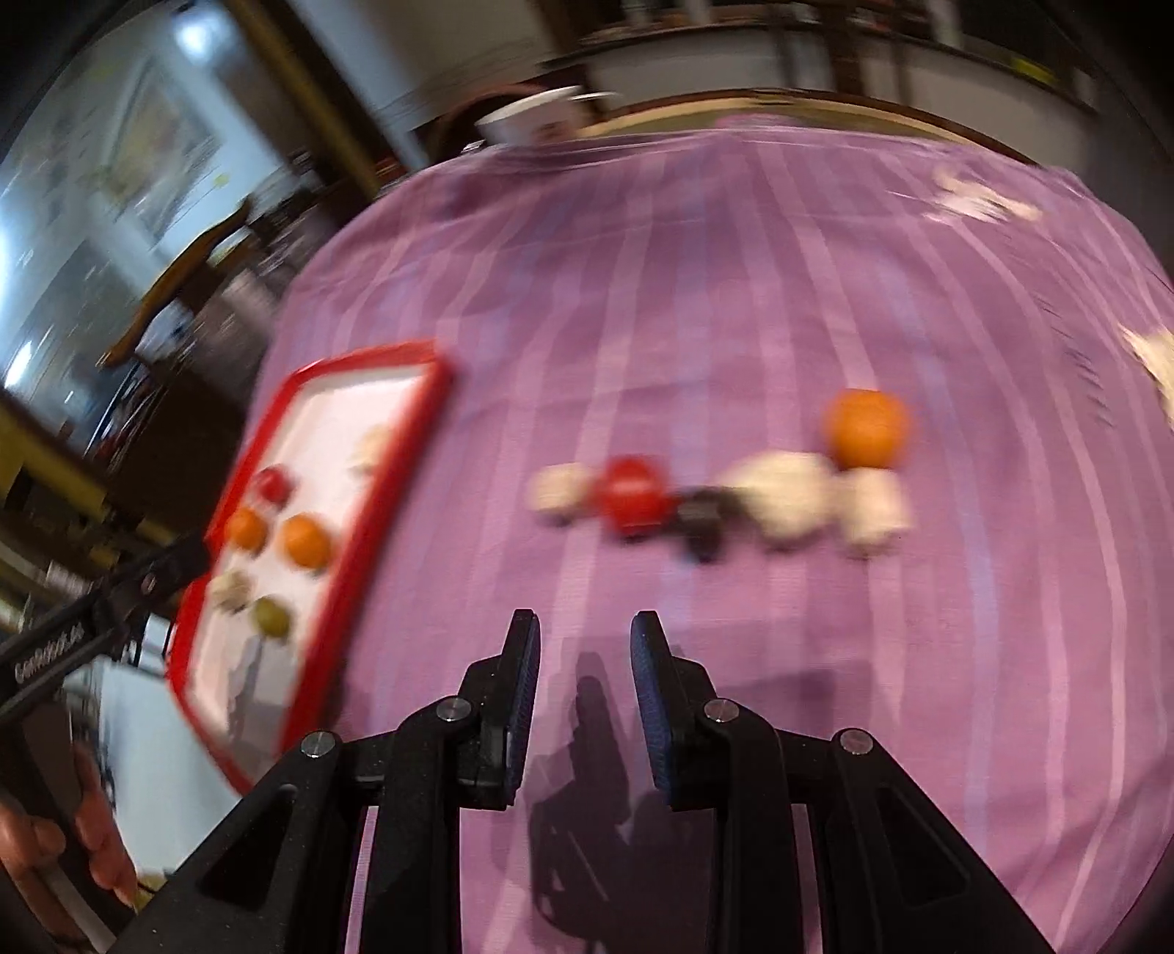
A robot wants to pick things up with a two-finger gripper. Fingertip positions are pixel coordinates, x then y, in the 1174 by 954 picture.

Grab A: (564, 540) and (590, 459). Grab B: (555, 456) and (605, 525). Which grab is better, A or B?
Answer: A

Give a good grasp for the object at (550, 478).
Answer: [[547, 547], [588, 451]]

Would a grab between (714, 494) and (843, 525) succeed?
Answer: No

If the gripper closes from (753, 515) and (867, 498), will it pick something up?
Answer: No

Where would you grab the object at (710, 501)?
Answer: [[751, 458], [795, 575]]

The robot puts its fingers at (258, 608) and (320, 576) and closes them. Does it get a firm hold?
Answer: No

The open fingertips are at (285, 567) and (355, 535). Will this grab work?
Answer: Yes

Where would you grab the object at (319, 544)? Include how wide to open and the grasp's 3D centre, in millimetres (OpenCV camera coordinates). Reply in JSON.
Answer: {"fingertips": [[301, 589], [337, 509]], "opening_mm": 55, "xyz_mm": [-159, 26, 242]}

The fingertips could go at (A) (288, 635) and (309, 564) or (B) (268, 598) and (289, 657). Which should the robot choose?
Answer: B

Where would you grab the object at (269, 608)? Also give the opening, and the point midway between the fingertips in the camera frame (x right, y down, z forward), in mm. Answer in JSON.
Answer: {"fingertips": [[272, 656], [291, 586]], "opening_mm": 47, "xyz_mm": [-186, 72, 231]}

